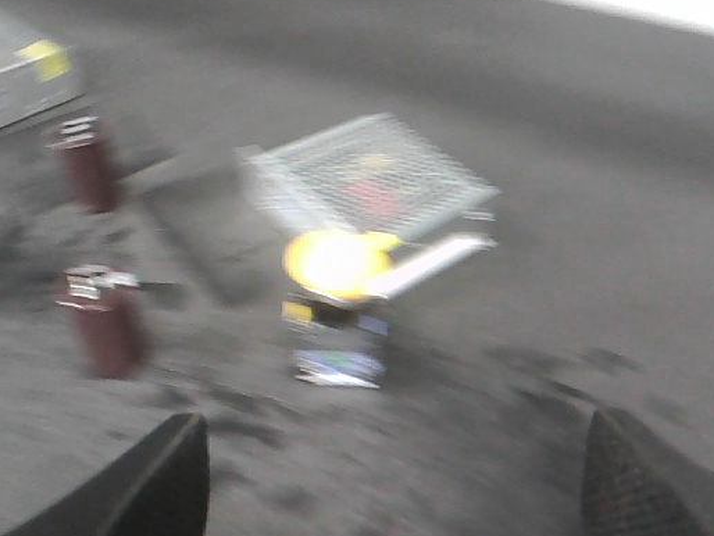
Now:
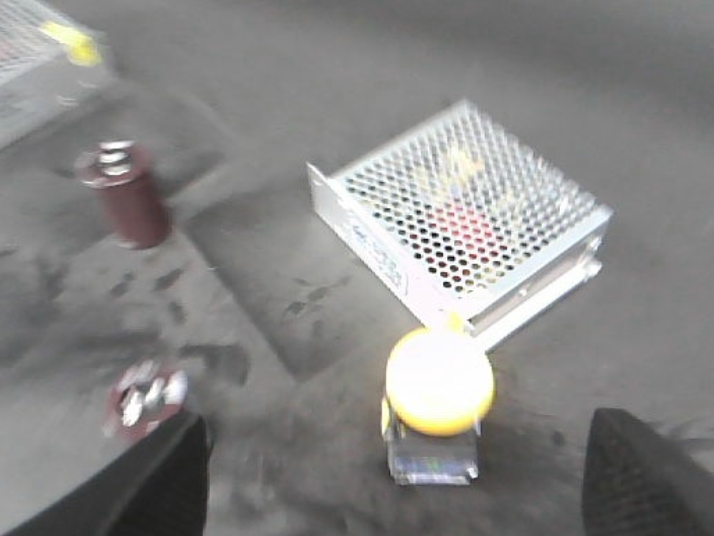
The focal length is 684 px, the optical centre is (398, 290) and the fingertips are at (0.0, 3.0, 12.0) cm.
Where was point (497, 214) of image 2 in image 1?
[403, 190]
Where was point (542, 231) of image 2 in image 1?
[441, 200]
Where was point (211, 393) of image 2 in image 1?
[153, 316]
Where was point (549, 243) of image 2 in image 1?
[447, 208]
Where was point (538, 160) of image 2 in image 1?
[440, 154]
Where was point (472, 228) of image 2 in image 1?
[381, 198]
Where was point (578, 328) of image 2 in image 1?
[471, 284]
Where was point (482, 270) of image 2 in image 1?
[388, 223]
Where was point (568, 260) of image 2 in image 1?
[464, 227]
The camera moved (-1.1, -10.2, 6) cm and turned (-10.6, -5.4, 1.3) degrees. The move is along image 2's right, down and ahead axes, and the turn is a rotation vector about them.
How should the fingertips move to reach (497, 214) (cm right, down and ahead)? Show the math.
In image 1: (403, 190)
Lens distortion: small
Without the rotation = (403, 190) rotated by (10.6, 5.4, -1.3) degrees = (466, 54)
Disparity in y = 54 − 214 = -160 px
Pixels from centre = 54 − 290 = -236 px
Depth = (focal length × move down − pixels from centre × move ahead) / disparity = (684 × (-10.2) − (-236) × 6) / (-160) = (-6976.8 − (-1416)) / (-160) = -5560.8 / (-160) = 34.8 cm
Right of the camera = (x − centre x) × depth / focal length = (497 − 398) × 34.8 / 684 = 5.0 cm
Down from the camera = (y − centre y) × depth / focal length = (214 − 290) × 34.8 / 684 = -3.9 cm
Offset = (right, down, depth) − fingertips = (5.0, -3.9, 34.8) − (0.0, 3.0, 12.0) = (5.0, -6.9, 22.8) cm
Between the fingers? no
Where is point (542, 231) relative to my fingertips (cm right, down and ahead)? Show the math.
In image 1: (441, 200)
Lens distortion: small
Without the rotation = (441, 200) rotated by (10.6, 5.4, -1.3) degrees = (506, 63)
Disparity in y = 63 − 231 = -168 px
Pixels from centre = 63 − 290 = -227 px
Depth = (focal length × move down − pixels from centre × move ahead) / disparity = (684 × (-10.2) − (-227) × 6) / (-168) = (-6976.8 − (-1362)) / (-168) = -5614.8 / (-168) = 33.4 cm
Right of the camera = (x − centre x) × depth / focal length = (542 − 398) × 33.4 / 684 = 7.0 cm
Down from the camera = (y − centre y) × depth / focal length = (231 − 290) × 33.4 / 684 = -2.9 cm
Offset = (right, down, depth) − fingertips = (7.0, -2.9, 33.4) − (0.0, 3.0, 12.0) = (7.0, -5.9, 21.4) cm
Between the fingers? no
